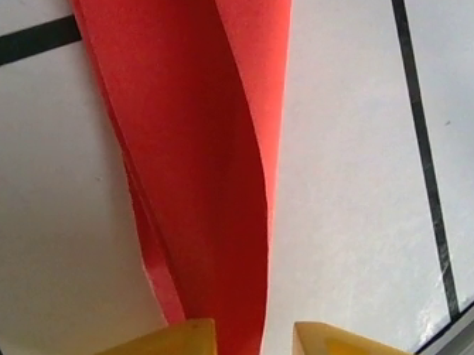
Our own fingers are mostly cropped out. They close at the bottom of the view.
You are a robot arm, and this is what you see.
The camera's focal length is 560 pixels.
Compute the depth of the paper located at (203, 86) in camera coordinates.
=> ~3.5 in
Hey, is the hand aimed at the paper located at (203, 86) to within about 0.66 in? (yes/no)
=> no
